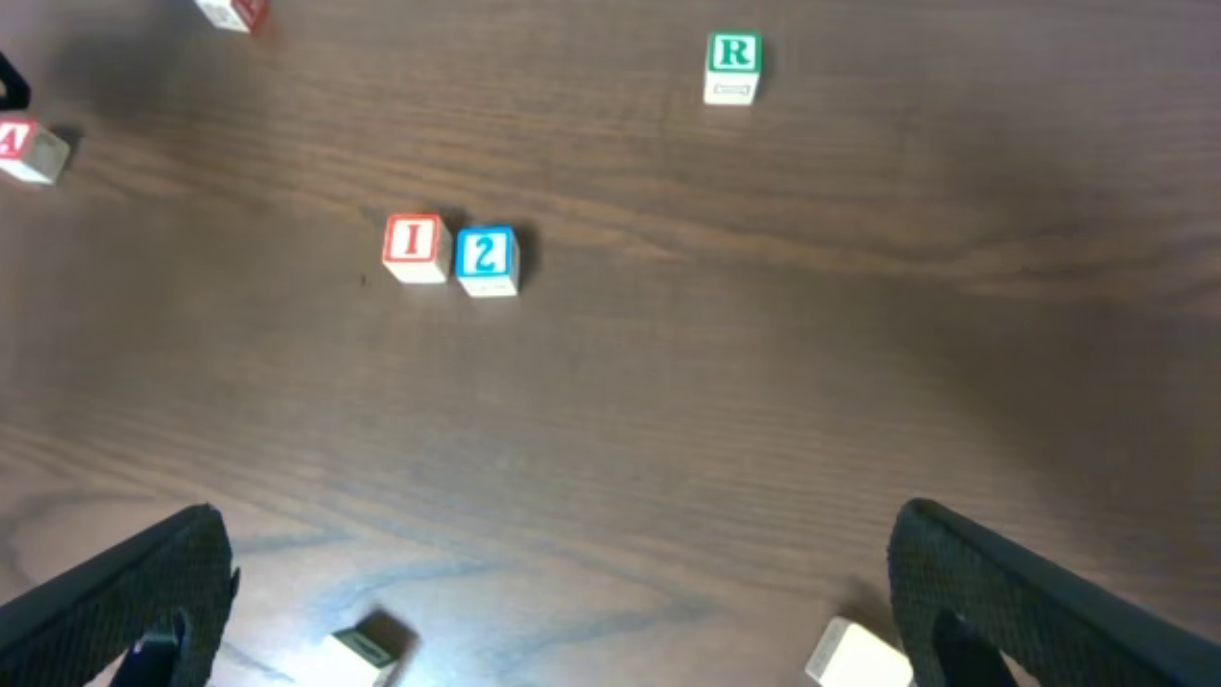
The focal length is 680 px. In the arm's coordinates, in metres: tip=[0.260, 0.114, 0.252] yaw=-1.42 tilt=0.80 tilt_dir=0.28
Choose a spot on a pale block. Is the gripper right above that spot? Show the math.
Pale block: pixel (487, 246)
Going straight down, the gripper lands at: (622, 564)
Gap right in the picture ≈ -0.067 m
Gap up in the picture ≈ 0.162 m
Picture right, in the arm's axes = (cos(yaw), sin(yaw)) = (cos(-1.42), sin(-1.42)) = (0.150, -0.989)
Picture up, in the arm's axes = (-sin(yaw), cos(yaw)) = (0.989, 0.150)
Move = gap right × picture right + gap up × picture up = -0.067 × (0.150, -0.989) + 0.162 × (0.989, 0.150) = (0.150, 0.091) m
Goal = tip + move = (0.260, 0.114) + (0.150, 0.091) = (0.410, 0.205) m
Distance to move = √(0.150² + 0.091²) = 0.175 m
Lined up (within 0.02 m)? 0.175 ≥ 0.02, so no
